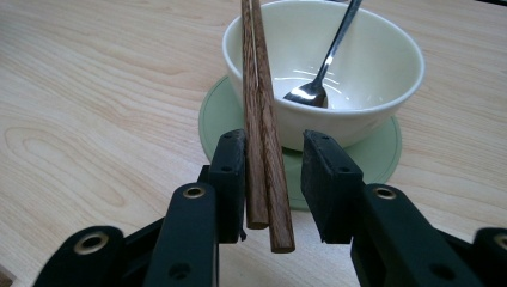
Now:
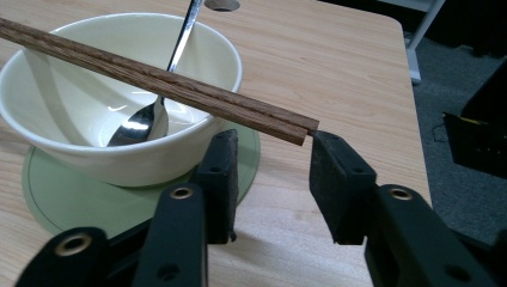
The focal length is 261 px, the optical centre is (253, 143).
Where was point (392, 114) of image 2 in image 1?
out of view
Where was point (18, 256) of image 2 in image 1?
hidden
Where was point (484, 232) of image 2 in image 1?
out of view
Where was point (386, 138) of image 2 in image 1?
out of view
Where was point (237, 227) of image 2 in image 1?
hidden
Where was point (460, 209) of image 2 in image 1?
out of view
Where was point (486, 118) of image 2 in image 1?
out of view
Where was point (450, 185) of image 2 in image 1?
out of view
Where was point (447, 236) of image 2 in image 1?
on the gripper
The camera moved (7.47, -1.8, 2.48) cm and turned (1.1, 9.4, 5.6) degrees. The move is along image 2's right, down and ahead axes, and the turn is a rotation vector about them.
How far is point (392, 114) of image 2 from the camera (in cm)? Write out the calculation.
Same point in image 1: out of view, so can't triangulate
Depth ≈ 24.2 cm
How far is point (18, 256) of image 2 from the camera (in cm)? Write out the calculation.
Same point in image 1: hidden, so can't triangulate
Depth ≈ 13.9 cm
